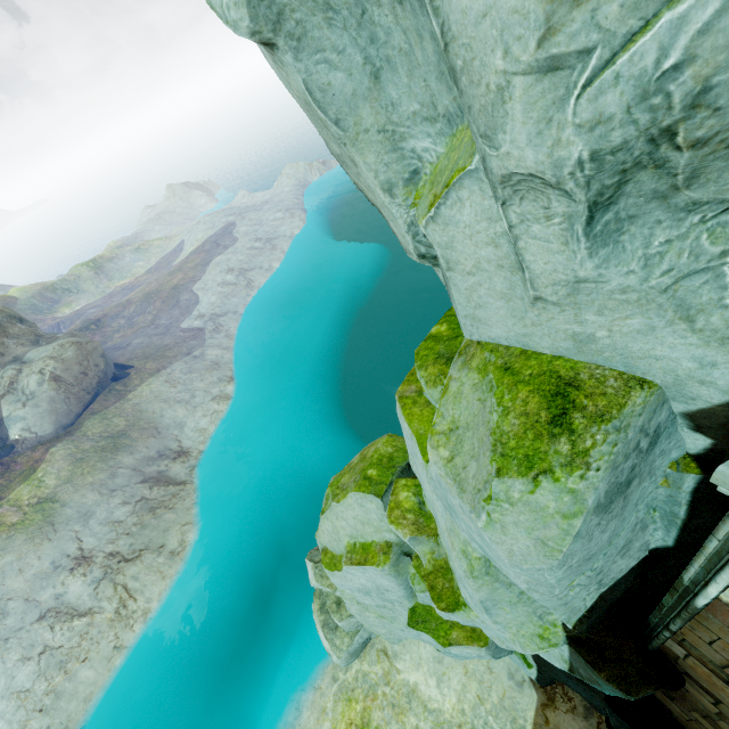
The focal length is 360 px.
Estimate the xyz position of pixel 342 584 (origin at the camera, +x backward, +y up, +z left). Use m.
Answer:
(-11.13, -6.73, 0.68)

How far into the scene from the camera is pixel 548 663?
9320 mm

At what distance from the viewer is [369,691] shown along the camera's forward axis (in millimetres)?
13055

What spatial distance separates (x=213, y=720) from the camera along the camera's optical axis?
17406 mm

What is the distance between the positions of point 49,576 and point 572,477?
26887 millimetres

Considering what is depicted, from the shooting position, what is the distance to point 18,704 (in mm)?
17062

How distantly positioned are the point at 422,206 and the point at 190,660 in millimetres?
25422

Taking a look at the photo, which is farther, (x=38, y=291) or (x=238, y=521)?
(x=38, y=291)

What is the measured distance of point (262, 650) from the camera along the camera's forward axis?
19.0 m

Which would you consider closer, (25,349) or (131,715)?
(131,715)

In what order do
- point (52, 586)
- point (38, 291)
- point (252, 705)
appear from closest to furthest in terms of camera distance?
1. point (252, 705)
2. point (52, 586)
3. point (38, 291)

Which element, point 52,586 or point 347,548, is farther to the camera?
point 52,586

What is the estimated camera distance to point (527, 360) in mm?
3008

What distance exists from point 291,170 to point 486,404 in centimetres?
6981

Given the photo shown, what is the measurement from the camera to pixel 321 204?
61688mm

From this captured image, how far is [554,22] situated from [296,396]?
28705mm

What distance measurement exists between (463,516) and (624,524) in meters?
1.53

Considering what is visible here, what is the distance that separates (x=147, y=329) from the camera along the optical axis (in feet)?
124

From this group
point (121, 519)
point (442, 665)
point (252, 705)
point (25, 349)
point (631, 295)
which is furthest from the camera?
point (25, 349)

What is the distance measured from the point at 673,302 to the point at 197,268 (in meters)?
49.3

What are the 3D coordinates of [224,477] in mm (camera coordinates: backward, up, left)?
(-25047, -7788, 9588)

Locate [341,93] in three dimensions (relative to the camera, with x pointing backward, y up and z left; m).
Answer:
(-2.47, 1.83, 0.16)

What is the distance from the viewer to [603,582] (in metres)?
4.23
